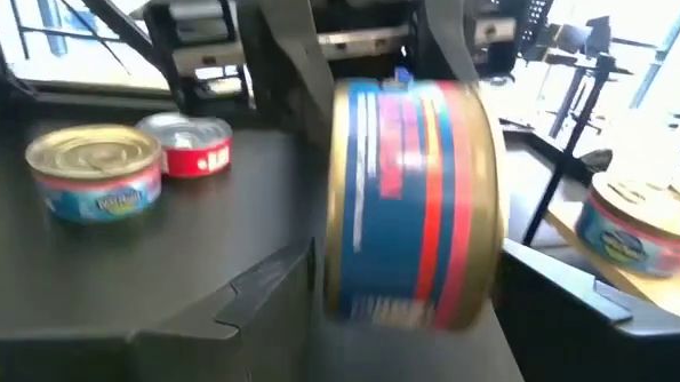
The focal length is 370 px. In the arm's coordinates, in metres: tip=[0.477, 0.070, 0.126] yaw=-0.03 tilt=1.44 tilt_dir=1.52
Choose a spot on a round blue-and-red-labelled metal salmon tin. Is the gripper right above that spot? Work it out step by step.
Round blue-and-red-labelled metal salmon tin: pixel (416, 209)
Going straight down, the gripper lands at: (407, 250)
Error right in the image: about -0.003 m
Error up in the image: about -0.011 m, after correcting for the viewing angle (in raw pixels, the point is above the landing spot)
Image right, in the arm's axes = (cos(yaw), sin(yaw)) = (cos(-0.03), sin(-0.03)) = (1.000, -0.030)
Image up, in the arm's axes = (-sin(yaw), cos(yaw)) = (0.030, 1.000)
Move = error right * image right + error up * image up = -0.003 * (1.000, -0.030) + (-0.011) * (0.030, 1.000) = (-0.003, -0.011) m
Goal = tip + move = (0.477, 0.070) + (-0.003, -0.011) = (0.474, 0.059) m
Length of the move = sqrt((-0.003)^2 + (-0.011)^2) = 0.011 m
Lined up (within 0.02 m)? 0.011 < 0.02, so yes
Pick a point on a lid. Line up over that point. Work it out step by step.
Lid: pixel (92, 151)
Going straight down, the gripper lands at: (407, 250)
Error right in the image: about -0.222 m
Error up in the image: about 0.180 m
Image right, in the arm's axes = (cos(yaw), sin(yaw)) = (cos(-0.03), sin(-0.03)) = (1.000, -0.030)
Image up, in the arm's axes = (-sin(yaw), cos(yaw)) = (0.030, 1.000)
Move = error right * image right + error up * image up = -0.222 * (1.000, -0.030) + 0.180 * (0.030, 1.000) = (-0.217, 0.187) m
Goal = tip + move = (0.477, 0.070) + (-0.217, 0.187) = (0.260, 0.257) m
Length of the move = sqrt((-0.217)^2 + 0.187^2) = 0.286 m
Lined up already (within 0.02 m)? 0.286 >= 0.02, so no
